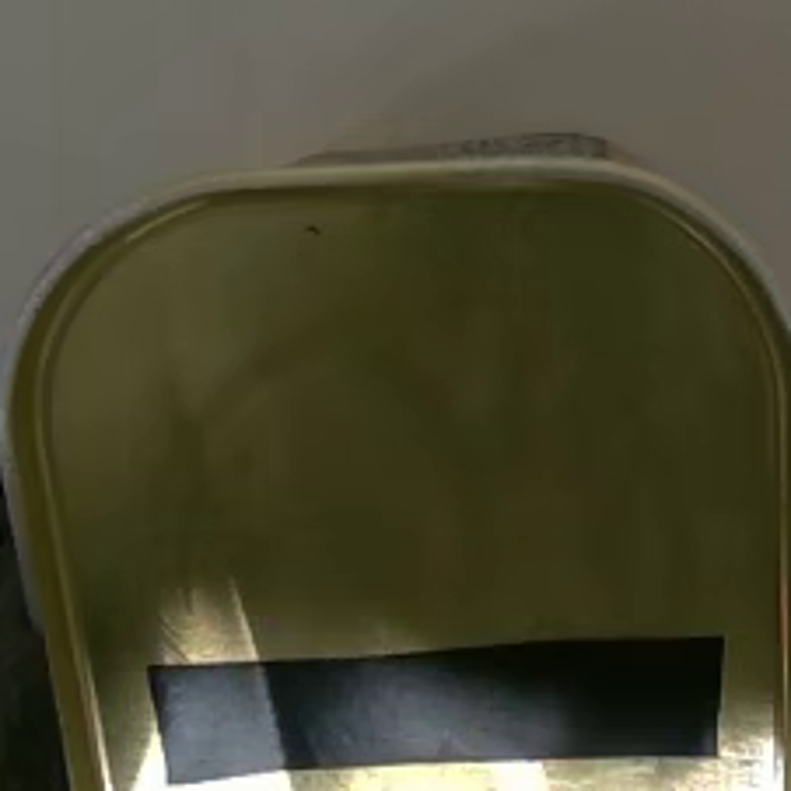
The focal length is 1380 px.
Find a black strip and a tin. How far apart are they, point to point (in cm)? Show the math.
Black strip: at (638, 698), depth ~ 9.5 cm
Tin: at (414, 463), depth ~ 9.2 cm
Difference in the image plane ~ 2.2 cm
Depth difference = 9.5 - 9.2 = 0.3 cm
Distance = sqrt(difference in the image plane**2 + depth difference**2) = sqrt(2.2**2 + 0.3**2) = 2.2 cm
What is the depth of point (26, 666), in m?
0.091
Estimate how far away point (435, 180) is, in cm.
8.9
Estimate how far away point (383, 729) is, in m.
0.095
